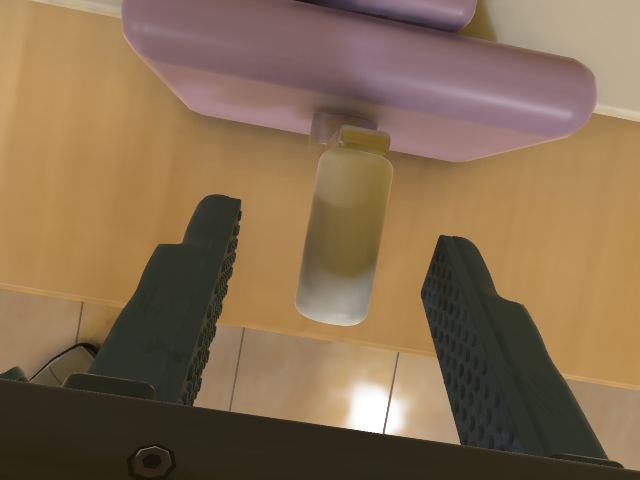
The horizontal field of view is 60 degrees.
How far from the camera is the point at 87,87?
0.911ft

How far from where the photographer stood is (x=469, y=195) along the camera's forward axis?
29.4 cm

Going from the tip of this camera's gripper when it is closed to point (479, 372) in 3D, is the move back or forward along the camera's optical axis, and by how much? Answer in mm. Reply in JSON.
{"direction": "back", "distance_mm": 46}

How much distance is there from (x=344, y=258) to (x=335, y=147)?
0.031 meters

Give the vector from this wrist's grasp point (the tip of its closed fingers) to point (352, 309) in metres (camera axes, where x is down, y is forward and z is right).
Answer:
(0.015, -0.011, 0.004)

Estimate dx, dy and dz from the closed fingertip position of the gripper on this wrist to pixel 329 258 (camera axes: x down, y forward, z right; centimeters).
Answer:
(0.2, -1.3, -0.2)

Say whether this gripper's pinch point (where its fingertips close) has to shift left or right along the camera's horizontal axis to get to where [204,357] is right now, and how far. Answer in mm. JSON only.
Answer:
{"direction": "left", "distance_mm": 27}

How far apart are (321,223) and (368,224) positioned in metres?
0.012

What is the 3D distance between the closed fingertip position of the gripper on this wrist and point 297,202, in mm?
138

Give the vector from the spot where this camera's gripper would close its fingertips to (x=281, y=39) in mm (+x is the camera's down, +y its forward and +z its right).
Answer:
(-60, 8, -15)

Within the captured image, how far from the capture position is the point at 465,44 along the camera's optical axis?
16.6cm

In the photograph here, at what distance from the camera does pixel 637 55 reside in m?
0.234

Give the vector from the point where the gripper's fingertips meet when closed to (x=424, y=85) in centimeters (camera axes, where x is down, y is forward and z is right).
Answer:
(-4.8, 1.3, 2.7)

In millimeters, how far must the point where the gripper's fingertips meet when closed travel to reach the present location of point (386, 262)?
144

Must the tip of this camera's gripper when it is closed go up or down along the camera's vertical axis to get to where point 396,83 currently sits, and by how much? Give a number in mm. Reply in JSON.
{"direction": "up", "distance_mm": 49}

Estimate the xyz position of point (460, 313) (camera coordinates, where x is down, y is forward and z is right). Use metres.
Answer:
(0.016, 0.122, 0.031)

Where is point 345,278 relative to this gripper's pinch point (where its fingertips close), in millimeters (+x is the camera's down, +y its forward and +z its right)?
(7, -13, 2)

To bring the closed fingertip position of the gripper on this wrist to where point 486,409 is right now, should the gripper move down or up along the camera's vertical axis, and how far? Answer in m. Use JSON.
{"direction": "down", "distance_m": 0.029}

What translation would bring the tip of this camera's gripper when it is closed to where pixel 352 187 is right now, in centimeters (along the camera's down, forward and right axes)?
(-1.5, -1.4, 0.4)
